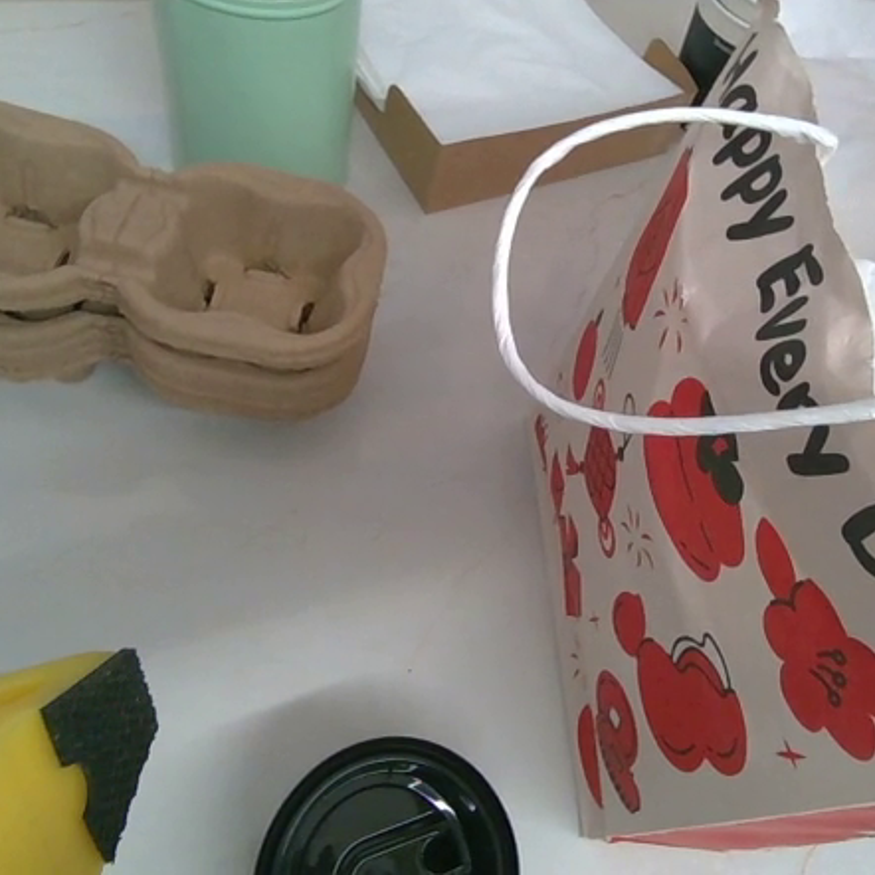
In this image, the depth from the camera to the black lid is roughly 11.0 inches.
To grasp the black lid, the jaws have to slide left.
